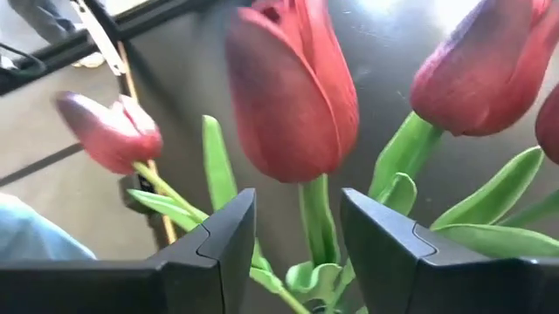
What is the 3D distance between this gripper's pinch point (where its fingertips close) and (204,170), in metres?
0.346

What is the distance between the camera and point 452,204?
1.134 ft

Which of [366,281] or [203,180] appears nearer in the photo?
[366,281]

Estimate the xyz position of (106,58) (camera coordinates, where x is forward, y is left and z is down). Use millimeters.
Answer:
(569, 347, -194)

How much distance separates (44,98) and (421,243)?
95.66 inches

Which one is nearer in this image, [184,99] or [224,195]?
[224,195]

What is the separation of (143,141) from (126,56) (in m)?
0.560

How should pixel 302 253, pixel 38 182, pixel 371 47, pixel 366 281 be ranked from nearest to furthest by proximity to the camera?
pixel 366 281, pixel 302 253, pixel 371 47, pixel 38 182

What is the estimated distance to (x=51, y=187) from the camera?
149.5cm

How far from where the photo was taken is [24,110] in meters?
1.853

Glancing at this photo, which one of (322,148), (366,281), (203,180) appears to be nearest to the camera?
(366,281)

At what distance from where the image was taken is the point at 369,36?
50.3cm

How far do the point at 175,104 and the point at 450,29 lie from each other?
49.4cm

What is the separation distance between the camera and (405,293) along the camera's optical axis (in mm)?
64

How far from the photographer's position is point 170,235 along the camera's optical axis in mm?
393

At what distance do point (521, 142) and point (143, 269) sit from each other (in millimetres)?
471

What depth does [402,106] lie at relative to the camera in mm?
422

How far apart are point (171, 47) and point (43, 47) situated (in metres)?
0.317

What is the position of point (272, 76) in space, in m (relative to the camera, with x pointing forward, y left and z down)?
(0.097, 0.002, -0.027)

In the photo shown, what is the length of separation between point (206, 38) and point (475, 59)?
57.0 centimetres

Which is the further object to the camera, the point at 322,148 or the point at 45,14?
the point at 45,14

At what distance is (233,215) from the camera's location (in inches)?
3.14

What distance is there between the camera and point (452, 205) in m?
0.345

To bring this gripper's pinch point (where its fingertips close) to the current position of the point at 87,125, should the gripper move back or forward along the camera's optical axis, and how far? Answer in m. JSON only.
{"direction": "forward", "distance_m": 0.035}

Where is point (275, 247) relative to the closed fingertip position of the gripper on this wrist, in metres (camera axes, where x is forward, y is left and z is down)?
(0.251, 0.013, 0.099)

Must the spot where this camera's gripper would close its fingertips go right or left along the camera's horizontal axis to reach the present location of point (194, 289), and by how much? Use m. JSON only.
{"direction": "left", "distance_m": 0.024}

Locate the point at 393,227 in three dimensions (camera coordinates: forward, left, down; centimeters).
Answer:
(7.2, -3.0, 1.9)
